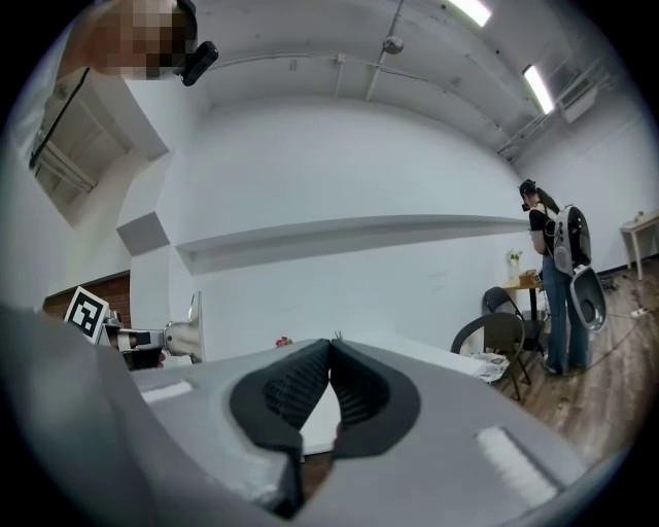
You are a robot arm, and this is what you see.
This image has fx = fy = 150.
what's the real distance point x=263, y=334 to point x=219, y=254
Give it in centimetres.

55.1 cm

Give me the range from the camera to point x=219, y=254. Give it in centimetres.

84.9 cm

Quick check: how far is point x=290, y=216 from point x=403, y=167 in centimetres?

96.2 cm

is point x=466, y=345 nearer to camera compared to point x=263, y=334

no

